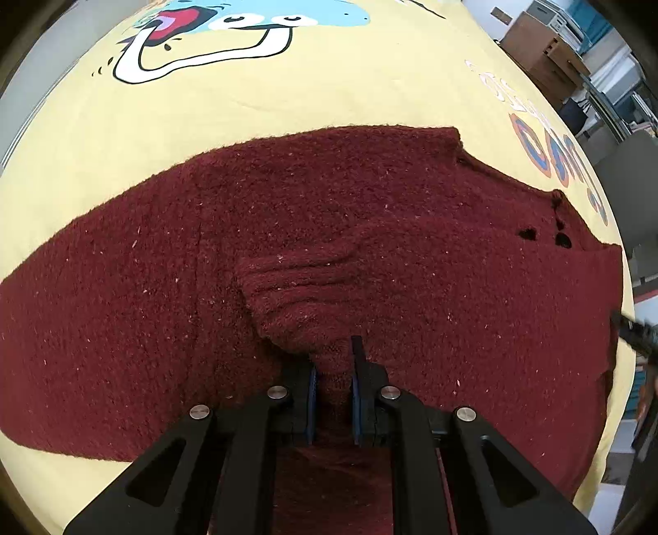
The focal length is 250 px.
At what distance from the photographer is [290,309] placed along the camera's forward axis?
107 millimetres

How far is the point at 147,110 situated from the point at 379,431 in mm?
271

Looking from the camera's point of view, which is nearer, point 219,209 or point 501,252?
point 219,209

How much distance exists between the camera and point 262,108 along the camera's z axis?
15.7 centimetres

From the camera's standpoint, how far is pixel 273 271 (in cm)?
11.2

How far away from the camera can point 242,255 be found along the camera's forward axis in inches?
4.45

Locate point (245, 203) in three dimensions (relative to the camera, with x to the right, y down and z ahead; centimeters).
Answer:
(-4.2, -3.6, 11.6)

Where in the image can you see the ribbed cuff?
(296, 288)

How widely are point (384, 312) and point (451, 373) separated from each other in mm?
55

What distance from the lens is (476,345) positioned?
0.424 feet

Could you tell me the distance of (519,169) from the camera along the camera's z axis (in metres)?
0.23

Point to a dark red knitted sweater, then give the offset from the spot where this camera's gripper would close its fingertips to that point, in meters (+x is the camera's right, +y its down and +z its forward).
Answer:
(370, 231), offset (0.020, -0.058, -0.006)

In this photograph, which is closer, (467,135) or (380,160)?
(380,160)

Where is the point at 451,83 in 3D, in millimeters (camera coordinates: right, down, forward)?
(172, -277, 252)

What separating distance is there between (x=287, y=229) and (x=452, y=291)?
0.10 m

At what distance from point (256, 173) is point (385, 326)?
10.0 cm

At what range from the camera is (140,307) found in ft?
0.32

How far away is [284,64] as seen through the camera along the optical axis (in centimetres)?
17.8

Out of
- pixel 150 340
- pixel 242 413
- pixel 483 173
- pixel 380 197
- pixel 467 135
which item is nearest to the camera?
pixel 242 413

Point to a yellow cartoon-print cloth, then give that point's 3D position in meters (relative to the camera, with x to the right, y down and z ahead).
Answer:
(288, 103), at (-0.034, -0.137, 0.164)
